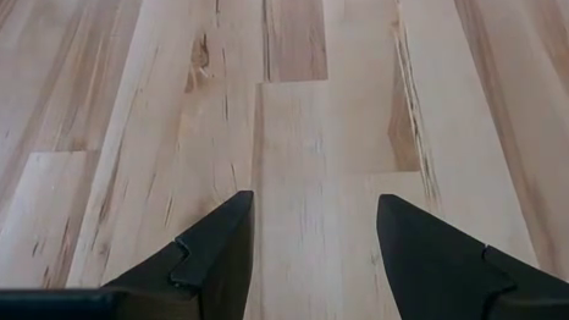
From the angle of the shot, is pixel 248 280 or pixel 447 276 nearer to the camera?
pixel 447 276

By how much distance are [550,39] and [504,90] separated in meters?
0.055

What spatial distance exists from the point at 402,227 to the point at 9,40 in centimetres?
31.9

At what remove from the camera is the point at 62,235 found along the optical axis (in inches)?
8.18

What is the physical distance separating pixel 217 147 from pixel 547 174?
0.175 metres

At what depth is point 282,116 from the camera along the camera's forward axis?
232 mm

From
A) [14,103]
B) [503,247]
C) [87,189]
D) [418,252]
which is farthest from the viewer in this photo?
[14,103]

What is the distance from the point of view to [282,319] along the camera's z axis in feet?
0.586

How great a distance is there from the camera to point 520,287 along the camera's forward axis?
61 mm

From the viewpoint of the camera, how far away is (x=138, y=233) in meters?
0.204

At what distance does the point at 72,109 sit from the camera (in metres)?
0.249

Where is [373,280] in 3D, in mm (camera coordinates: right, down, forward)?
(41, 55, 183)

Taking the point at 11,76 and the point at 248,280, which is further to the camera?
the point at 11,76

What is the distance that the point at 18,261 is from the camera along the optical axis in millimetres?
203

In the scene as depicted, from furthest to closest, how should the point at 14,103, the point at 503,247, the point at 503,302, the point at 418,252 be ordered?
the point at 14,103
the point at 503,247
the point at 418,252
the point at 503,302

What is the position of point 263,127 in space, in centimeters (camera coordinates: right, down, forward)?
(-1.2, -1.9, 22.9)

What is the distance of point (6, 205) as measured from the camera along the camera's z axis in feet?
0.720

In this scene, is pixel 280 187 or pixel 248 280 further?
pixel 280 187

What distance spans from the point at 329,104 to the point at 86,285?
0.523ft

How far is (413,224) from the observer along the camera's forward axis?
0.085 meters

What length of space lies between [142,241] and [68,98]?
4.60 inches

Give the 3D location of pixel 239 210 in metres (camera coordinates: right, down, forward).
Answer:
(-0.010, 0.012, 0.092)

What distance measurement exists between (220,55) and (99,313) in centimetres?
24.1
